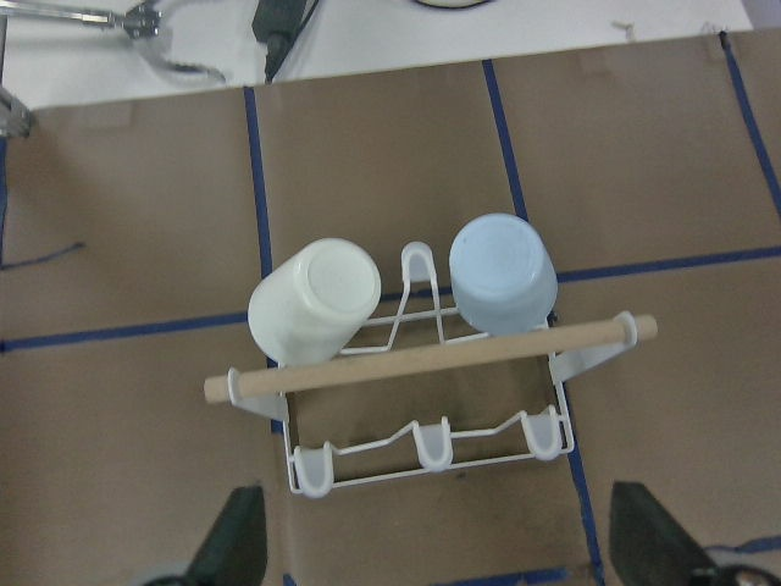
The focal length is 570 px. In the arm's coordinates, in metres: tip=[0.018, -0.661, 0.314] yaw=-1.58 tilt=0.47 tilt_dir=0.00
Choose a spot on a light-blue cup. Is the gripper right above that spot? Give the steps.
Light-blue cup: pixel (503, 275)
Going straight down, the gripper lands at: (415, 503)
Error right in the image: about 0.056 m
Error up in the image: about 0.130 m
Image right, in the arm's axes = (cos(yaw), sin(yaw)) = (cos(-1.58), sin(-1.58)) = (-0.009, -1.000)
Image up, in the arm's axes = (-sin(yaw), cos(yaw)) = (1.000, -0.009)
Move = error right * image right + error up * image up = 0.056 * (-0.009, -1.000) + 0.130 * (1.000, -0.009) = (0.129, -0.057) m
Goal = tip + move = (0.018, -0.661) + (0.129, -0.057) = (0.147, -0.718) m
Distance to move = sqrt(0.129^2 + (-0.057)^2) = 0.141 m
Lined up (within 0.02 m)? 0.141 >= 0.02, so no
